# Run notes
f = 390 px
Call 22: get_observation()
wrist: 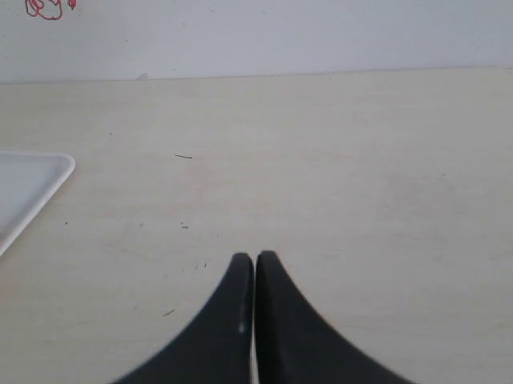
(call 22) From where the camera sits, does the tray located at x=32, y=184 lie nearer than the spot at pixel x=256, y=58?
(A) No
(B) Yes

(B) Yes

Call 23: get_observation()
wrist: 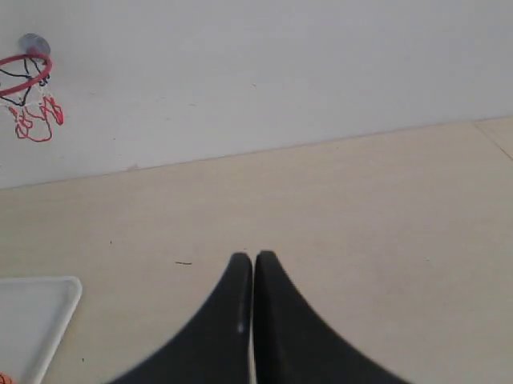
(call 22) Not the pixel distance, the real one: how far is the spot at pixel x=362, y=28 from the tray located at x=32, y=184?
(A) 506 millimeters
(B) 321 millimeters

(A) 506 millimeters

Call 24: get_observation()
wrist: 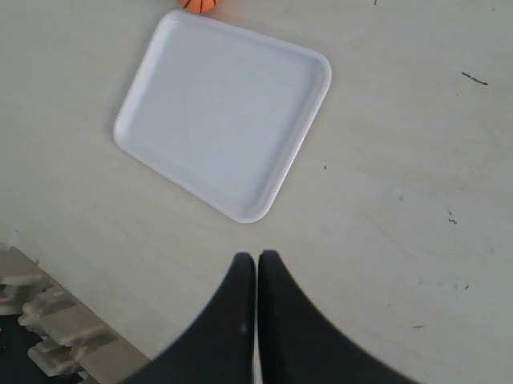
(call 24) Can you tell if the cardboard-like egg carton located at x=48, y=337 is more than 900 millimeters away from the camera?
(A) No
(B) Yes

(A) No

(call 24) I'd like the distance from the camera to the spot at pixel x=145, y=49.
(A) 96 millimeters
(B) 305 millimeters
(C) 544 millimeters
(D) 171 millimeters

(C) 544 millimeters

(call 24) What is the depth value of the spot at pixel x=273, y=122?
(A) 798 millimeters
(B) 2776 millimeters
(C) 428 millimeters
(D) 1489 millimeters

(C) 428 millimeters

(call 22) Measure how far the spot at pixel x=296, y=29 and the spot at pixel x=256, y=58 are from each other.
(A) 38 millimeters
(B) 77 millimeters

(B) 77 millimeters

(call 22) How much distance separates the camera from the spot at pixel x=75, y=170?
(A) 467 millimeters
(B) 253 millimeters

(A) 467 millimeters

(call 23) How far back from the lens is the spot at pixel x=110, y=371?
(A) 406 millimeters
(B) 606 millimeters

(A) 406 millimeters

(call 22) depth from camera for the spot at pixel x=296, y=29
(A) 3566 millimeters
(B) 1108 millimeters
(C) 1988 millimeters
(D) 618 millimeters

(D) 618 millimeters

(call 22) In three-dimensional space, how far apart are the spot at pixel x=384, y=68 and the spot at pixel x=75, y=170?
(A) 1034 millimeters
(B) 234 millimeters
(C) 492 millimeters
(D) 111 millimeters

(C) 492 millimeters

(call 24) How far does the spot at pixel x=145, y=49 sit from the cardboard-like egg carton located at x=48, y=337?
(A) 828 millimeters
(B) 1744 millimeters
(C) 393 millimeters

(C) 393 millimeters

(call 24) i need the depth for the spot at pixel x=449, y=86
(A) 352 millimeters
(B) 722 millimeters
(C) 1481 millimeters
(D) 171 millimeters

(A) 352 millimeters

